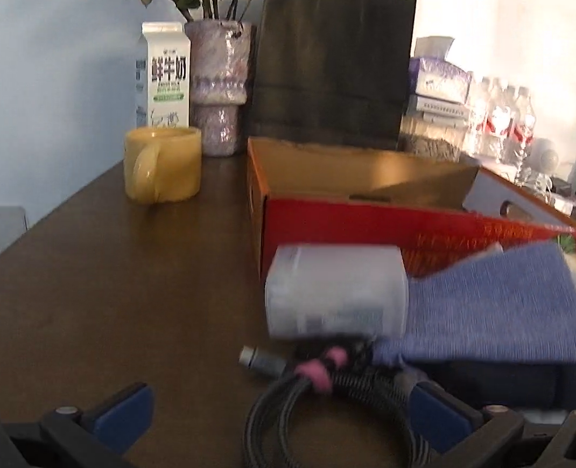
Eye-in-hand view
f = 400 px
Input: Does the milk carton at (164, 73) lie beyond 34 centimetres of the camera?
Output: Yes
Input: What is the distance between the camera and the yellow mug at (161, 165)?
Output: The z-distance from the camera to the yellow mug at (161, 165) is 43.3 centimetres.
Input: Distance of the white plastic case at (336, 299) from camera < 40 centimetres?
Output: Yes
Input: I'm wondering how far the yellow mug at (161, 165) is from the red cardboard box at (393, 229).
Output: The real-world distance between the red cardboard box at (393, 229) and the yellow mug at (161, 165) is approximately 27.0 centimetres.
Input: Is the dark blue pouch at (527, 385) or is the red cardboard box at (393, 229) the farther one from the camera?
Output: In this photo, of the dark blue pouch at (527, 385) and the red cardboard box at (393, 229), the more distant one is the red cardboard box.
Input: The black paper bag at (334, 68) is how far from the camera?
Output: The black paper bag at (334, 68) appears at a camera distance of 63.5 centimetres.
